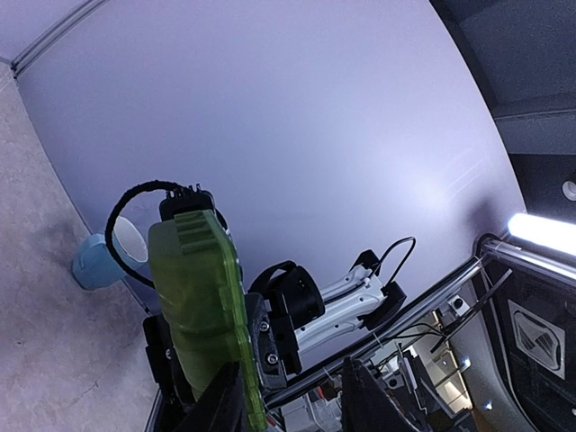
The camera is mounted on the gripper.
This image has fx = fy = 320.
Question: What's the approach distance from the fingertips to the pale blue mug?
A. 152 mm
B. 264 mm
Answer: B.

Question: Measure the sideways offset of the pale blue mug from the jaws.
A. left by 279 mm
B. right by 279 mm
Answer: A.

